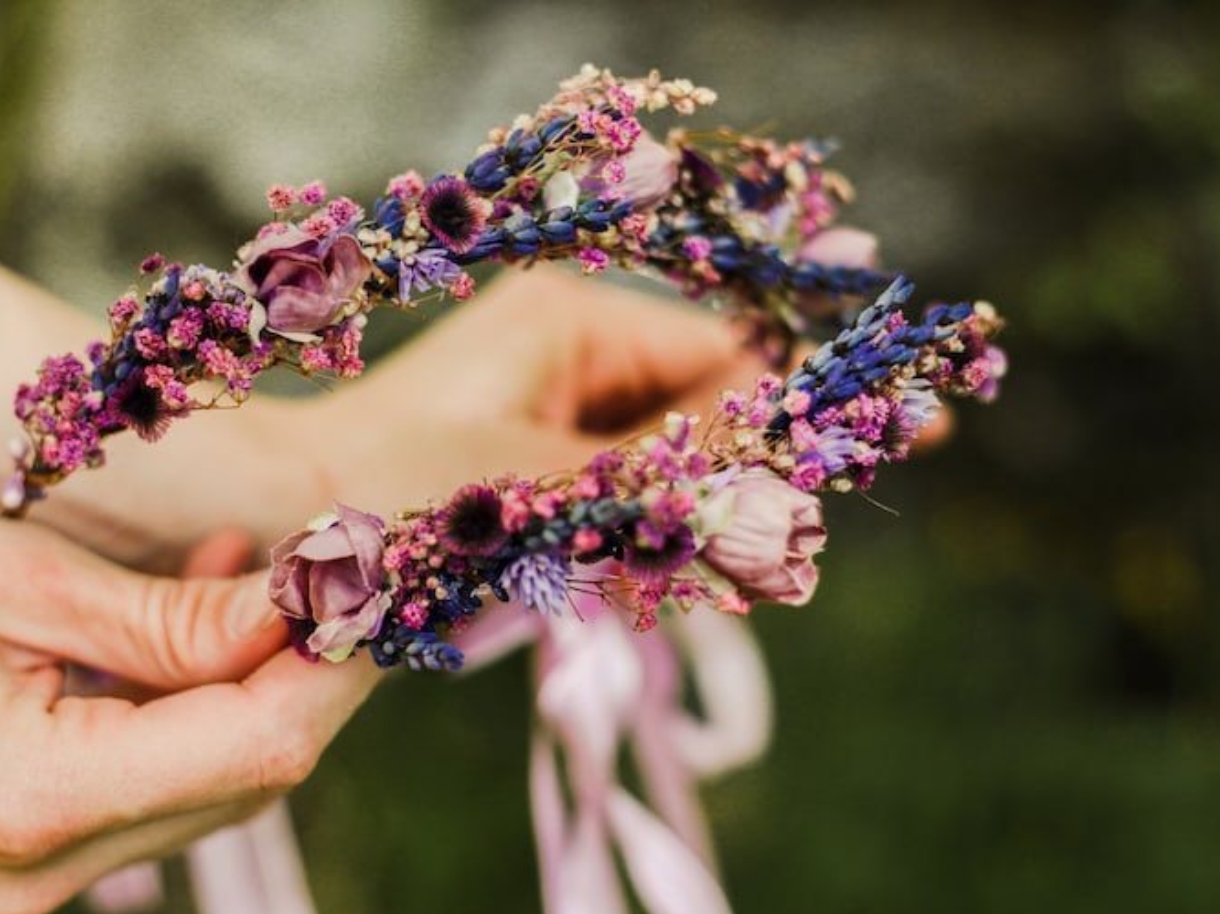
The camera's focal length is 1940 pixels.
Question: wondering how long the small flower crown seen at (631, 490) is
(Unit: mm) Roughly is fine. Format: JSON
Answer: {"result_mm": 215}

Question: what depth is the small flower crown seen at (631, 490) at
(Unit: mm) Roughly is fine. Format: JSON
Answer: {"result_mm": 408}

